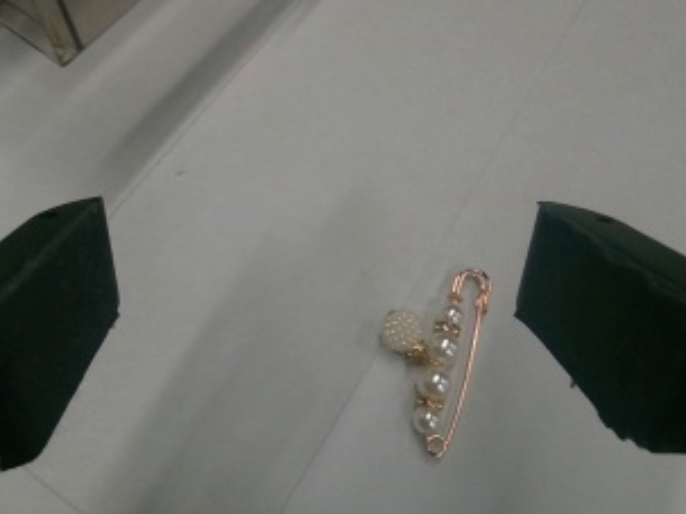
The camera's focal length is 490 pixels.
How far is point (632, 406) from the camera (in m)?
0.072
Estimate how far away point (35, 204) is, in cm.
15.5
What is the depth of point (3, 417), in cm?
6.8
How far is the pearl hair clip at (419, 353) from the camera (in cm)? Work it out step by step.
Actual size ~ 2.6 cm
Endpoints: (385, 346), (471, 366)
Apparent size = sqrt((471 - 385)**2 + (366 - 346)**2) = 88 px
Distance from the camera = focal length * actual size / apparent size = 490 * 2.6 / 88 = 14.5 cm
